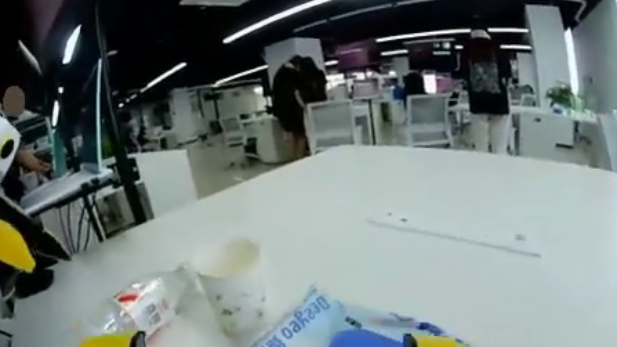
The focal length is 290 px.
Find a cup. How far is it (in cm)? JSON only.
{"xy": [236, 257], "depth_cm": 28.0}
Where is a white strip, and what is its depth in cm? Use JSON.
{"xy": [261, 24], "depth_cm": 431.2}
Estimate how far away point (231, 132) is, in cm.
498.8
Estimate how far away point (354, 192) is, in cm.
60.9
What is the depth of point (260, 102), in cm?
516.6
